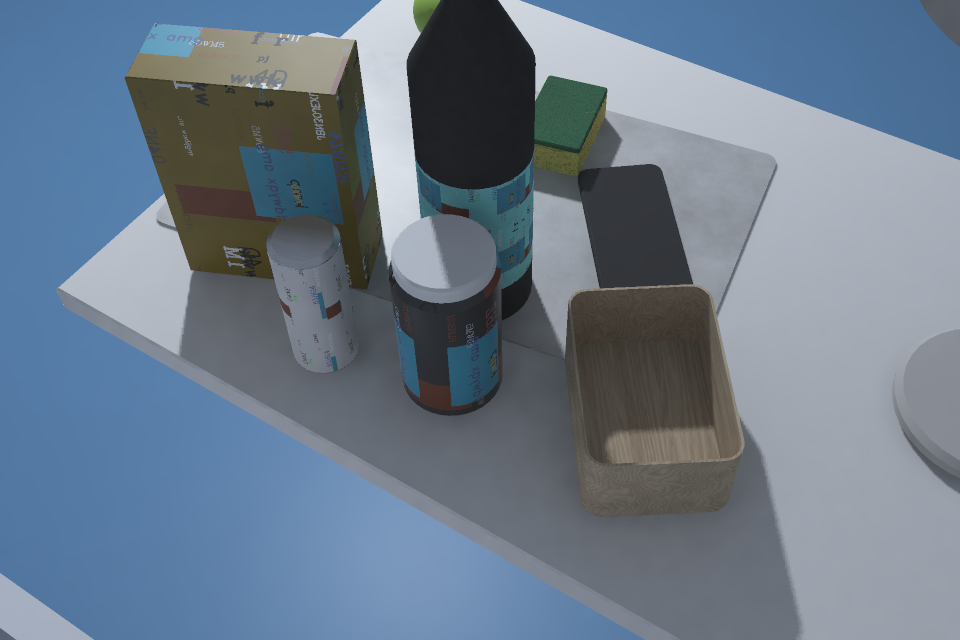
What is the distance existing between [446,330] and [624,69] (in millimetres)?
459

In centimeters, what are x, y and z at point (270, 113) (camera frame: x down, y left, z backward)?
(-14.8, 15.0, -80.3)

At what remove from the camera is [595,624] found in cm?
173.3

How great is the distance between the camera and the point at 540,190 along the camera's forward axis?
1.012 m

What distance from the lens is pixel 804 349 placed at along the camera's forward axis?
89.7cm

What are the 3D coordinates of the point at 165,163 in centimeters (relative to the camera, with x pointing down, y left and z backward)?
(-12.0, 24.1, -86.1)

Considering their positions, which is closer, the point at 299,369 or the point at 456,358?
the point at 456,358

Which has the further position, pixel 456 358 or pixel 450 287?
pixel 456 358

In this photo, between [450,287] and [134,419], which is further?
[134,419]

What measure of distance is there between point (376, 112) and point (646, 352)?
37.6 centimetres

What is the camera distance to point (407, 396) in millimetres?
878

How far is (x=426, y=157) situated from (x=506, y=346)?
18.7 cm

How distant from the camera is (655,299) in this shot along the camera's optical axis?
858 millimetres

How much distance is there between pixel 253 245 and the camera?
922 mm

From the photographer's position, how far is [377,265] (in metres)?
0.961

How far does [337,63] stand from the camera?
80.1 cm

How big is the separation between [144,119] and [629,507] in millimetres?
452
